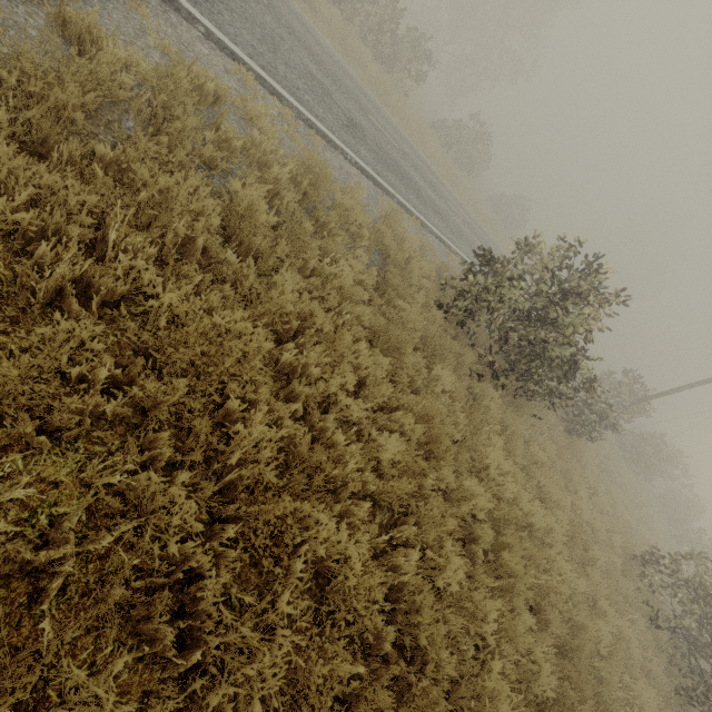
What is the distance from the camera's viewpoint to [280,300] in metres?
3.71

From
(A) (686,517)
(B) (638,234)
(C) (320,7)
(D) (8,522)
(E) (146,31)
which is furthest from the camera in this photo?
(B) (638,234)

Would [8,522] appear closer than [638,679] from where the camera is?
Yes

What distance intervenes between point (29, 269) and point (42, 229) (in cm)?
56

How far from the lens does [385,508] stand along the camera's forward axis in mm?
4430

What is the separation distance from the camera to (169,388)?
263cm

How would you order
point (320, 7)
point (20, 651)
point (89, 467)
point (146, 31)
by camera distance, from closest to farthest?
point (20, 651) < point (89, 467) < point (146, 31) < point (320, 7)

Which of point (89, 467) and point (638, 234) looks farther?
point (638, 234)

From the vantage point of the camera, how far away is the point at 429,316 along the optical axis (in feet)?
25.2

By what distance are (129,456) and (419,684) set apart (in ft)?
9.70

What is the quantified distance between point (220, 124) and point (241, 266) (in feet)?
6.29

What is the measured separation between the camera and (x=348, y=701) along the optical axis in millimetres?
2889

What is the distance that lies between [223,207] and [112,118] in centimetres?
131

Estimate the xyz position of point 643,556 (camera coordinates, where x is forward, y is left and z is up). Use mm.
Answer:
(11039, -8917, -6227)

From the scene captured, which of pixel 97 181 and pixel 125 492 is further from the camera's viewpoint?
pixel 97 181

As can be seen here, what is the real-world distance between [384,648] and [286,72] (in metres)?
10.0

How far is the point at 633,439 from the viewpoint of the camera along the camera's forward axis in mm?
24297

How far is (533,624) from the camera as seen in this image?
5172 mm

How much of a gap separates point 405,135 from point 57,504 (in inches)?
728

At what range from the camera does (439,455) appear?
199 inches

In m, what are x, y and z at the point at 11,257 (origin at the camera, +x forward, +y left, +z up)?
(2.59, 2.51, 0.72)

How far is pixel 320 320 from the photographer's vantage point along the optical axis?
13.7 feet

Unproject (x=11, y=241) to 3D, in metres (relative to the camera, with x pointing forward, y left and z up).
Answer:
(2.40, 2.32, 0.77)
